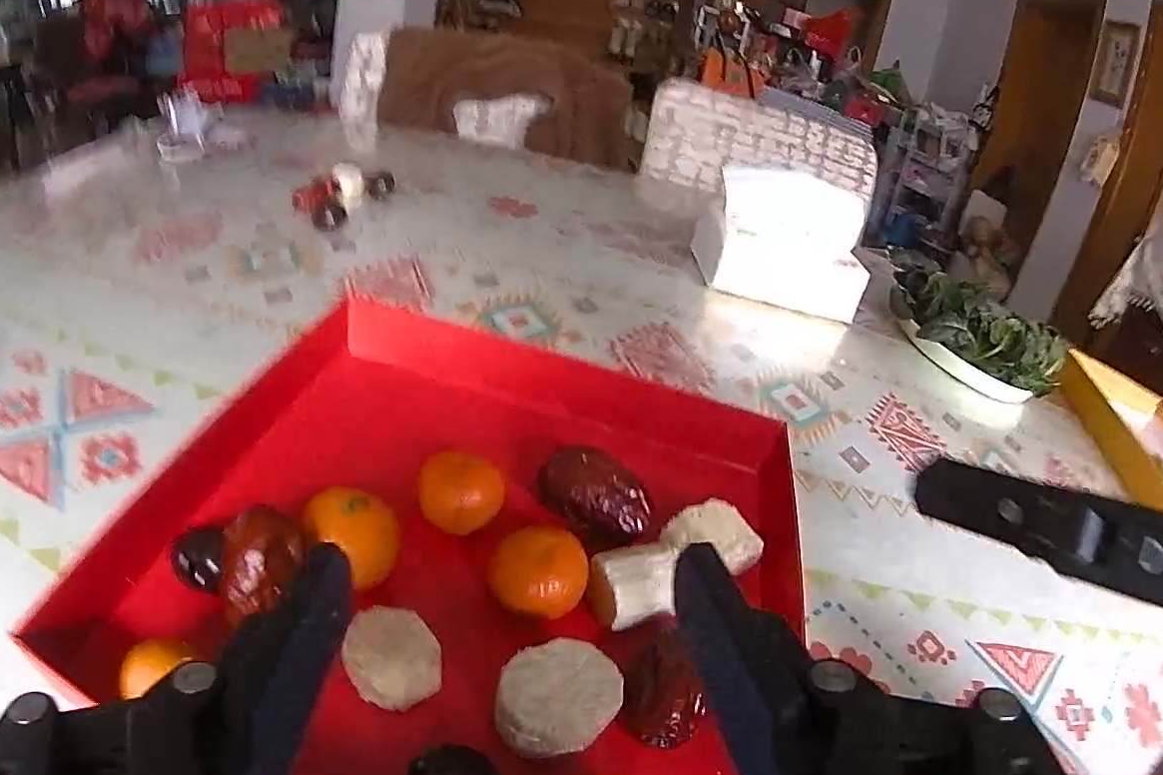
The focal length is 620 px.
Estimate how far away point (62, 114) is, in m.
2.33
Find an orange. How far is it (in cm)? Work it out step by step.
Position in the image: (346, 518)
Edges: (320, 492), (392, 568)
Size in the image = sqrt((392 - 320)^2 + (568 - 492)^2) = 105 px
Physical size ≈ 3.6 cm
Distance from the camera = focal length * physical size / size in the image = 620 * 3.6 / 105 = 21.3 cm
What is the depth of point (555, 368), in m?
0.30
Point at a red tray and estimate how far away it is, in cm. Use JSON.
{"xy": [379, 387], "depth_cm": 30.5}
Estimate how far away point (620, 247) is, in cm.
51.9
